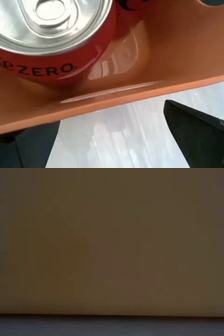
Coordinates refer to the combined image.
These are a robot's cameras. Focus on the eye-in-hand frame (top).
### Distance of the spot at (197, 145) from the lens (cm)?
The spot at (197, 145) sits 8.2 cm from the camera.

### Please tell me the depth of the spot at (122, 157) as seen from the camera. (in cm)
The distance from the camera to the spot at (122, 157) is 17.6 cm.

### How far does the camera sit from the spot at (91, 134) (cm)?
The distance from the camera to the spot at (91, 134) is 17.2 cm.

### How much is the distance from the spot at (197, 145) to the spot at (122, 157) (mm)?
The Euclidean distance from the spot at (197, 145) to the spot at (122, 157) measures 113 mm.

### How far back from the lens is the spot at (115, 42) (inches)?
The range from the camera to the spot at (115, 42) is 7.0 in.

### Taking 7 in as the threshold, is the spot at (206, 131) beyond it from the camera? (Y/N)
N

